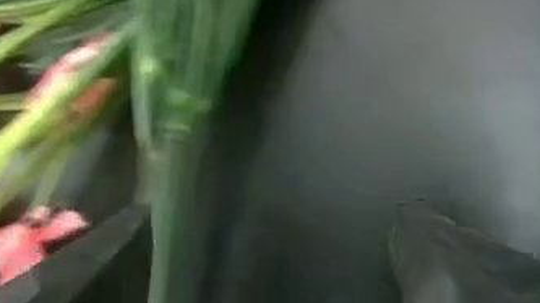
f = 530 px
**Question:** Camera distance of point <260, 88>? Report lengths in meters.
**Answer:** 0.152

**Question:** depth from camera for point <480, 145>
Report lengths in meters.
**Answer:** 0.135

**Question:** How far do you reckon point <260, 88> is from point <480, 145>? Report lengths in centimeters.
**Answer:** 6.0

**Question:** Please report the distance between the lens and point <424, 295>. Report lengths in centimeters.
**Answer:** 9.3

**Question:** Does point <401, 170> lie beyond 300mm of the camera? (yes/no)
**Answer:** No

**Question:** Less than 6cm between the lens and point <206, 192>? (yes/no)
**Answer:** No

